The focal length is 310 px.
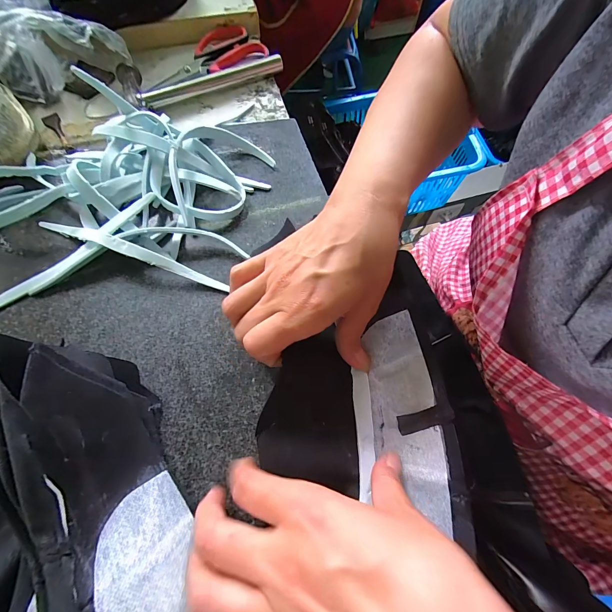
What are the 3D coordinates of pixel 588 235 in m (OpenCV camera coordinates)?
(0.151, -0.038, 0.165)

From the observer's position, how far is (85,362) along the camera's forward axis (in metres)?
0.211

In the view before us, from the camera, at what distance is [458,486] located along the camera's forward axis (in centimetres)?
19.5

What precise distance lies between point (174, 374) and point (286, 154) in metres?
0.268

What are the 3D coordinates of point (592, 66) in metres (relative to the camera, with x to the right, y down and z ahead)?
(0.148, -0.124, 0.159)

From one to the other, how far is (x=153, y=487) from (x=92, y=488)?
0.114 ft

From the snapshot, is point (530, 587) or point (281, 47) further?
point (281, 47)

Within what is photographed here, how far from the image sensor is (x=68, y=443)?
0.584ft

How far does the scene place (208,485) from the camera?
22.1cm

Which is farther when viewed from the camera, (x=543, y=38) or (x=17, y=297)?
(x=17, y=297)

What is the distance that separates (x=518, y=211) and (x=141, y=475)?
0.301 meters

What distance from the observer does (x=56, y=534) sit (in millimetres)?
158

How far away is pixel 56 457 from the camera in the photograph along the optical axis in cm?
16.9

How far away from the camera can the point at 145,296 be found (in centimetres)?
27.9

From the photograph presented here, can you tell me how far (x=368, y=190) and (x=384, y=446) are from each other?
185 mm

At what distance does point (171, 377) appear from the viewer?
0.827 feet

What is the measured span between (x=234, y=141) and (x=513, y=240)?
12.12 inches

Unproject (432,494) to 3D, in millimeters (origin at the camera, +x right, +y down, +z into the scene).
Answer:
(83, 123, 201)

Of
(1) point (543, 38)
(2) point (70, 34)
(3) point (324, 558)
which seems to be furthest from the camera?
(2) point (70, 34)

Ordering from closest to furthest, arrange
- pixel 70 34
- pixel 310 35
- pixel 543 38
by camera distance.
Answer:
pixel 543 38, pixel 70 34, pixel 310 35

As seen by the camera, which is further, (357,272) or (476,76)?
(476,76)

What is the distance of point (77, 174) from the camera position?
0.282m

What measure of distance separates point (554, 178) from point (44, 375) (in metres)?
0.317
